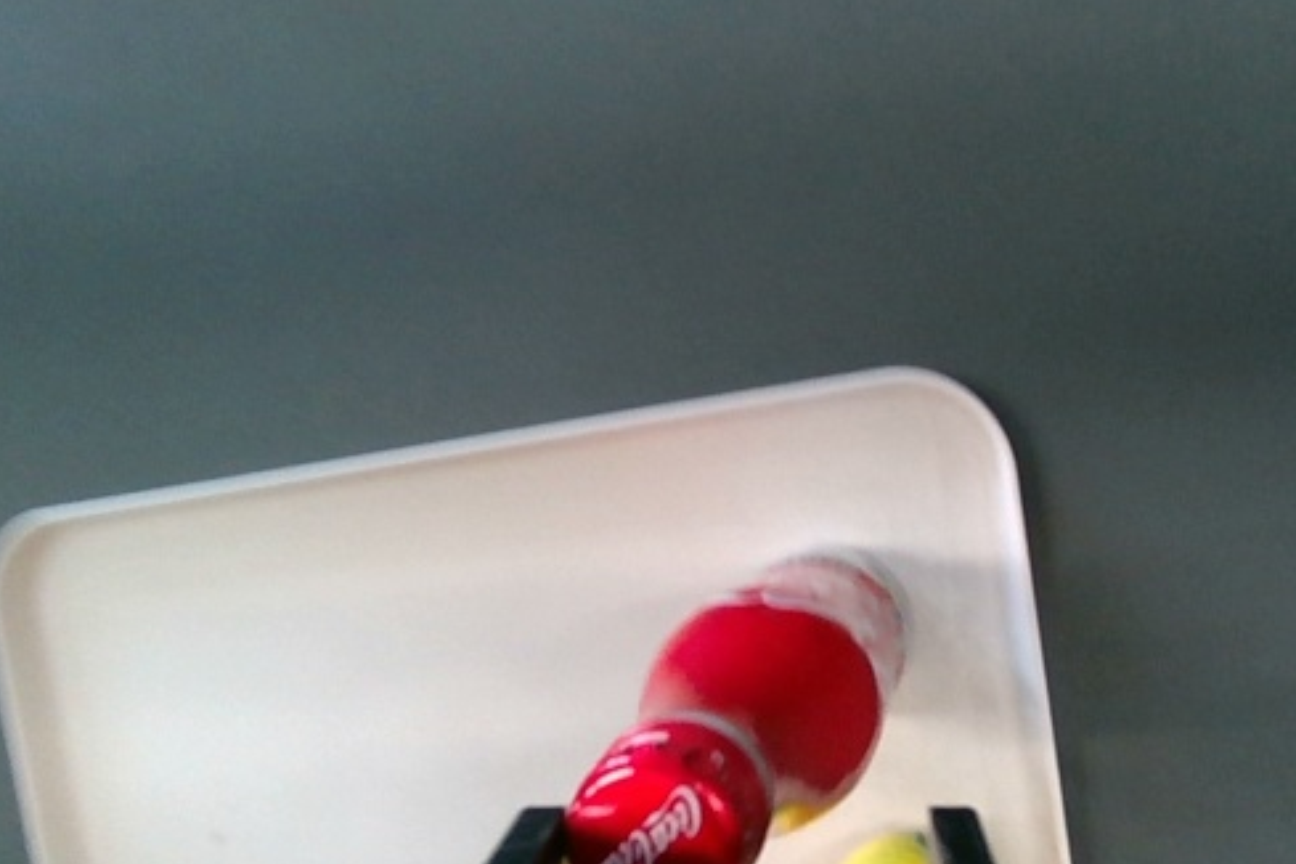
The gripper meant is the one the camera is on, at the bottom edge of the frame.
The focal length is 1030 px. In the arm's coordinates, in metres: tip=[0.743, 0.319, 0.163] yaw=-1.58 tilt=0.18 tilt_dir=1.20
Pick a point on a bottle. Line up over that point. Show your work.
Bottle: pixel (767, 695)
Spot straight below the gripper: (735, 855)
Offset right in the image ≈ -0.003 m
Offset up in the image ≈ 0.015 m
Image right, in the arm's axes = (cos(yaw), sin(yaw)) = (cos(-1.58), sin(-1.58)) = (-0.009, -1.000)
Image up, in the arm's axes = (-sin(yaw), cos(yaw)) = (1.000, -0.009)
Move = offset right × image right + offset up × image up = -0.003 × (-0.009, -1.000) + 0.015 × (1.000, -0.009) = (0.015, 0.003) m
Goal = tip + move = (0.743, 0.319) + (0.015, 0.003) = (0.758, 0.322) m
Length of the move = √(0.015² + 0.003²) = 0.015 m
Lined up to begin with (within 0.02 m)? 0.015 < 0.02, so yes
